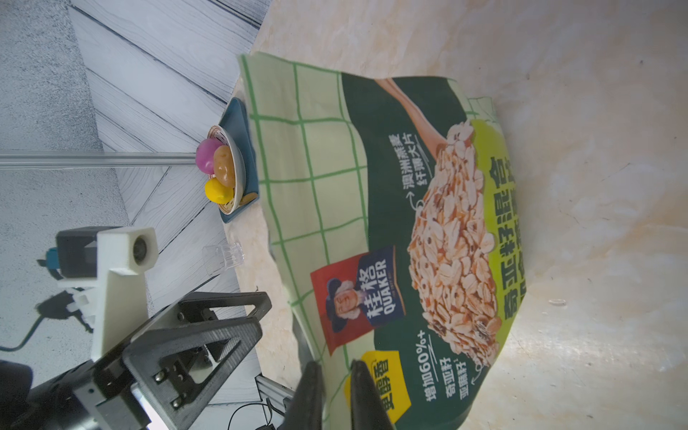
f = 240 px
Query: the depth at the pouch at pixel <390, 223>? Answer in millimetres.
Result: 124 millimetres
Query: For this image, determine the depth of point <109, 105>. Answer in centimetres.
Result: 50.5 centimetres
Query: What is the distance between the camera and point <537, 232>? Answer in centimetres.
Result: 20.0 centimetres
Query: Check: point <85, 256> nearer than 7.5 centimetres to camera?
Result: No
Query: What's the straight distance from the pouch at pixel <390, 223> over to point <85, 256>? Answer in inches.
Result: 7.9 inches
